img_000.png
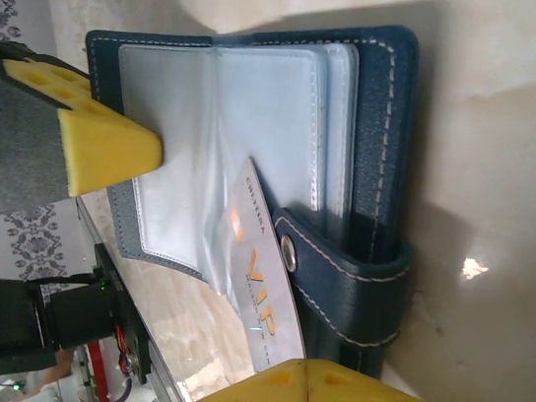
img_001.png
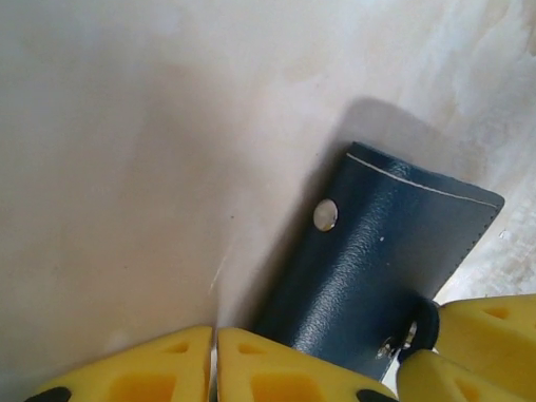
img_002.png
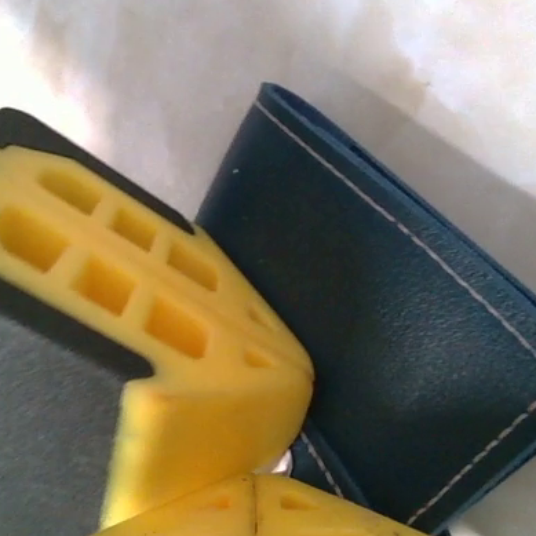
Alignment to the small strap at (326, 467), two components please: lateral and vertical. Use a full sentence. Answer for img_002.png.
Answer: For the TCP to aim directly at the small strap at (326, 467), the required in-plane correction is 1.2cm right and 0.6cm up.
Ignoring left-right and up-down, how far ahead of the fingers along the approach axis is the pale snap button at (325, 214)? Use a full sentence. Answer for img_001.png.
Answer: Along the tool axis, the pale snap button at (325, 214) sits beyond the tool tip by 0.8cm.
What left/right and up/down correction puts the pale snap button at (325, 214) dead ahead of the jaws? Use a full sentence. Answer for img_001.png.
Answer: Along its own axes, the gripper should go toward the pale snap button at (325, 214) by 2.3cm right and 3.0cm up.
